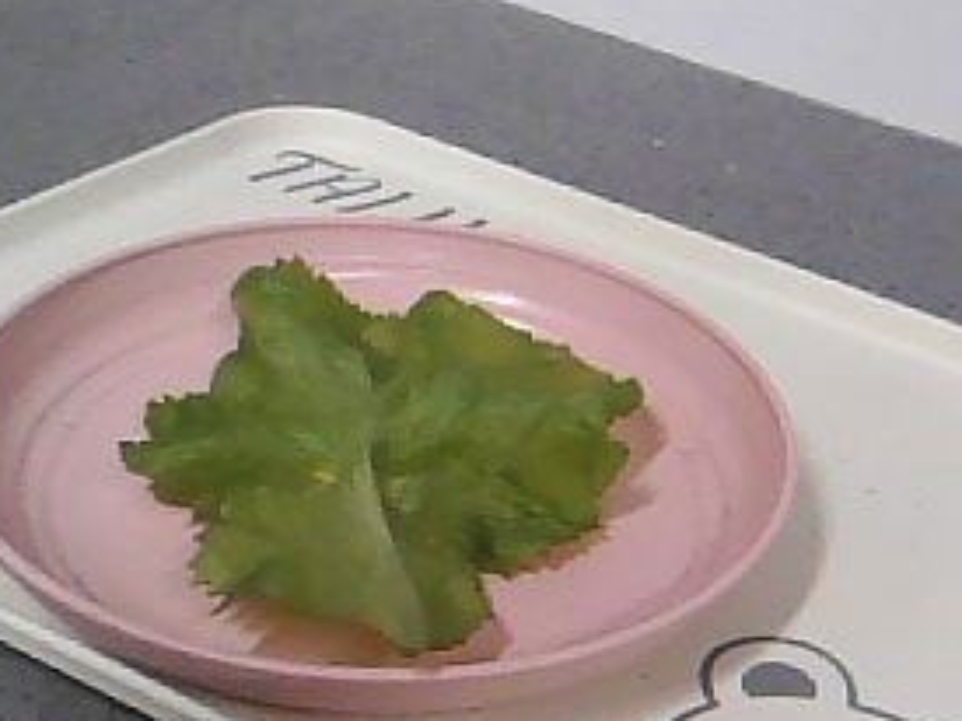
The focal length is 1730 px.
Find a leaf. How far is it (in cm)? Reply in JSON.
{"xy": [372, 460], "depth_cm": 39.2}
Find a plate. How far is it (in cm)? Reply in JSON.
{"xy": [61, 386], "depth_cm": 43.3}
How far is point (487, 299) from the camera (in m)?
0.493
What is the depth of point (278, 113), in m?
0.589
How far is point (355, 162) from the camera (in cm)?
59.0
